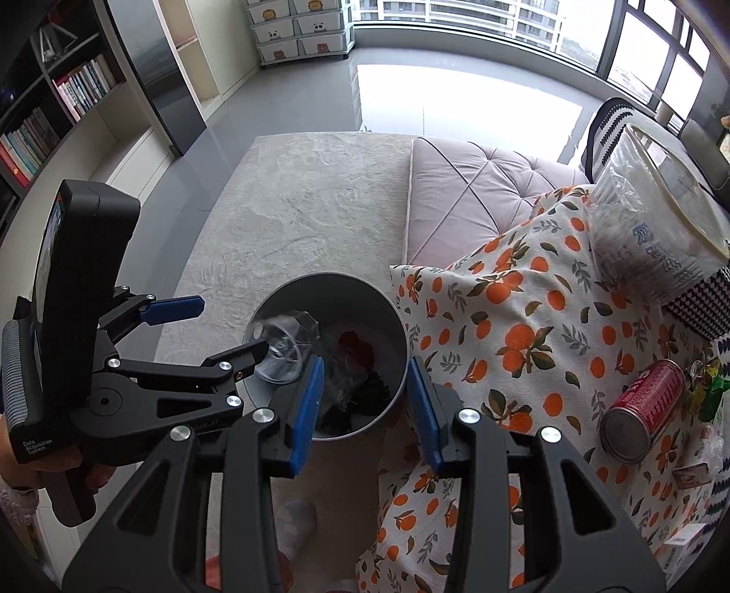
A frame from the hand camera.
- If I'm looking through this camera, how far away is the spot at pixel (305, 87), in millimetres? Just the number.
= 1282
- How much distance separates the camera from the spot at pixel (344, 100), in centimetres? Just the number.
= 116.2
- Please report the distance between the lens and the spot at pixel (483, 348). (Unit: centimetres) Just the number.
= 24.4
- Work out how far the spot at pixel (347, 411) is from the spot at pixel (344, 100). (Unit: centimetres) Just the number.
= 135.7
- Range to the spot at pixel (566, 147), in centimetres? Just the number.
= 100.6
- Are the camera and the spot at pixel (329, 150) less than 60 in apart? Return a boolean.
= True
